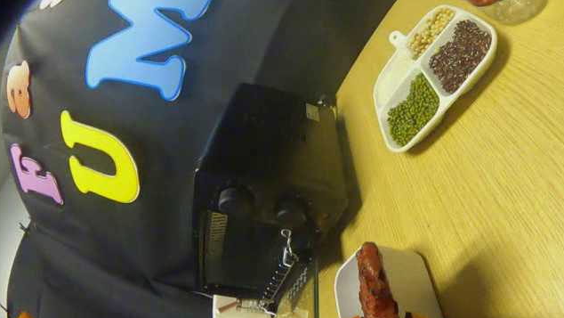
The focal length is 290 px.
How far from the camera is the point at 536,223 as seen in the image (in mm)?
94

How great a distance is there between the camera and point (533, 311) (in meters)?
0.074

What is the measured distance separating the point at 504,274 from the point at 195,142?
66.3 cm

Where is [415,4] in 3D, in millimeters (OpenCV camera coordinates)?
(161, -261, 319)

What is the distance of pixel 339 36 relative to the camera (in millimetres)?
479

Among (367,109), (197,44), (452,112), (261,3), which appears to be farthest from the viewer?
(197,44)

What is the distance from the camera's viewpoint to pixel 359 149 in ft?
1.179

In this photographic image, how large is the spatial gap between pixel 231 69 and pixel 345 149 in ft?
1.021

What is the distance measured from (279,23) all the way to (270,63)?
0.303 feet

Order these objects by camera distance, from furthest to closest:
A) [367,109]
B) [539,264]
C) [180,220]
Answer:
[180,220], [367,109], [539,264]

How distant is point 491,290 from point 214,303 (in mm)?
662

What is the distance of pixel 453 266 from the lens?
0.464 feet

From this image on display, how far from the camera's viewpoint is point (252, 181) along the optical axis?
29.6 cm

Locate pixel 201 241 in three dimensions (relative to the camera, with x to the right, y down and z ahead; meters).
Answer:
(-0.119, 0.122, 0.373)

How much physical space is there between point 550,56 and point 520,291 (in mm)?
164

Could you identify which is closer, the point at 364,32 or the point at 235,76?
the point at 364,32

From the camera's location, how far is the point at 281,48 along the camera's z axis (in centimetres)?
51.2

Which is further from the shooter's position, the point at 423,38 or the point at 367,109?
the point at 367,109

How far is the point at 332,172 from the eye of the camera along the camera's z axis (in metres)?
0.332

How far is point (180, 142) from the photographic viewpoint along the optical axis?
67.4cm

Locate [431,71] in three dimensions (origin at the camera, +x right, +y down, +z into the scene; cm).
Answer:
(12.5, -9.4, 21.9)

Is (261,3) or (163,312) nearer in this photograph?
(261,3)

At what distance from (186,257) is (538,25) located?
101.7 cm
